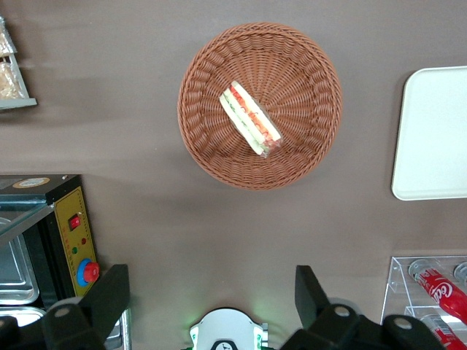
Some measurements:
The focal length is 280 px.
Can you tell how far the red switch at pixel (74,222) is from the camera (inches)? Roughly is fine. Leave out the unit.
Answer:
23
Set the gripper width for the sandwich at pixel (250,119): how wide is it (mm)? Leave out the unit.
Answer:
52
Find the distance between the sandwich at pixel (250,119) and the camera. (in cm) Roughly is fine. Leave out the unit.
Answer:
48
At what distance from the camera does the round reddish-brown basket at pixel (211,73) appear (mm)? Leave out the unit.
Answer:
524
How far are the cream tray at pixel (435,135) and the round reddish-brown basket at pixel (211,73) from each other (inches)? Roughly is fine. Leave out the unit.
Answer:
18
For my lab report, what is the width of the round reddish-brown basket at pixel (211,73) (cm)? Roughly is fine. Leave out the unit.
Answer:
29
